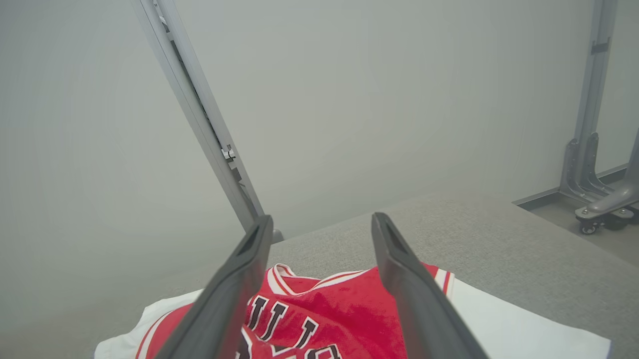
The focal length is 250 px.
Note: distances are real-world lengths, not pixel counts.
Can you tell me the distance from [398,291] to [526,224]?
326 millimetres

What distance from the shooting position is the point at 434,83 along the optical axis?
0.584 m

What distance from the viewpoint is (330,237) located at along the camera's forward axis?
376mm

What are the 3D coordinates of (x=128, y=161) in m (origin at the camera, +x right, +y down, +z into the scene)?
(-0.438, -0.038, 0.566)

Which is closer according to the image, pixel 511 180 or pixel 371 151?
pixel 371 151

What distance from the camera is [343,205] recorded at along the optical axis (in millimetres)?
683

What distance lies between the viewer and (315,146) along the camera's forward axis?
61.1 cm

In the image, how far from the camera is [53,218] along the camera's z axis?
0.587 metres

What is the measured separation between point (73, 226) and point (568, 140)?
1.370 m

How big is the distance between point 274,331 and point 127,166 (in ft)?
1.835

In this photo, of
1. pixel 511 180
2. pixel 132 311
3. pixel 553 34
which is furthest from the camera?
pixel 511 180

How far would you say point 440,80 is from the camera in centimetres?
58.3

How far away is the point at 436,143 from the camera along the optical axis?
0.644 m

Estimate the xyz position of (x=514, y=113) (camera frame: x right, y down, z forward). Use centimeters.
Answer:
(52.2, -17.0, 63.6)

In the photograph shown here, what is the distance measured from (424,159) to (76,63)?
81.6cm

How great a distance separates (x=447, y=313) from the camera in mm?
62

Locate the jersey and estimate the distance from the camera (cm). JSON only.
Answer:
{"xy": [319, 319], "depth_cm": 21.4}

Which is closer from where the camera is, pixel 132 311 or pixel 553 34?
pixel 132 311
